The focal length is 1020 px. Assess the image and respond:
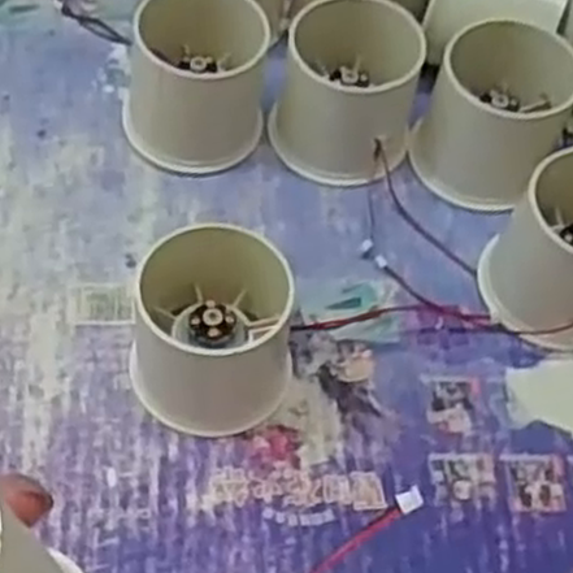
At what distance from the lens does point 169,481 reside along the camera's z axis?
33.8 cm

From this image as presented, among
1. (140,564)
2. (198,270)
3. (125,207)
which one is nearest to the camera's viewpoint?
(140,564)

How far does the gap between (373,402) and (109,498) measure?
0.327 ft

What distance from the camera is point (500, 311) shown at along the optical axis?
1.271 feet

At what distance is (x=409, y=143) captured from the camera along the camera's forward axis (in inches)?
16.82

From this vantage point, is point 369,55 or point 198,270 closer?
point 198,270

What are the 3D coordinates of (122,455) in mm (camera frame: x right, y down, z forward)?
(-56, 58, 343)

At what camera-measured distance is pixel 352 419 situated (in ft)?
1.184

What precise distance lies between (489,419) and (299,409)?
6.7 cm

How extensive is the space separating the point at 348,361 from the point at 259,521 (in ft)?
0.234

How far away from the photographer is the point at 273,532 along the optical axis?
0.332m

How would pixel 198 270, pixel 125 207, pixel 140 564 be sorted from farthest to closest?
pixel 125 207 → pixel 198 270 → pixel 140 564

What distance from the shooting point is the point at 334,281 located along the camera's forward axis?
392 mm

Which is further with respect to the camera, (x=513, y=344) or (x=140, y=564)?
(x=513, y=344)

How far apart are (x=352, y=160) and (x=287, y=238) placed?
39mm

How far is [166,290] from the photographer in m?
0.357

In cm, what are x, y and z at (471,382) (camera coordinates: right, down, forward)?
(6.6, 3.5, 37.5)

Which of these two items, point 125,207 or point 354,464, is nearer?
point 354,464

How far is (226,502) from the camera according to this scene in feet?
1.100

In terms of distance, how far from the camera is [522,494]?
0.350 metres

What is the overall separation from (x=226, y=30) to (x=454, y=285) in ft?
0.456

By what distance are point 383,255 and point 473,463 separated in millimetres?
90

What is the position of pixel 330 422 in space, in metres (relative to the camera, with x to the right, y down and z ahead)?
(0.015, 0.048, 0.358)
